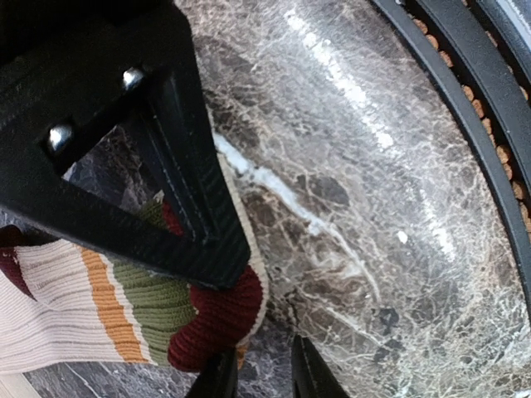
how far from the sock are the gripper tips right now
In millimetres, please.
92 mm
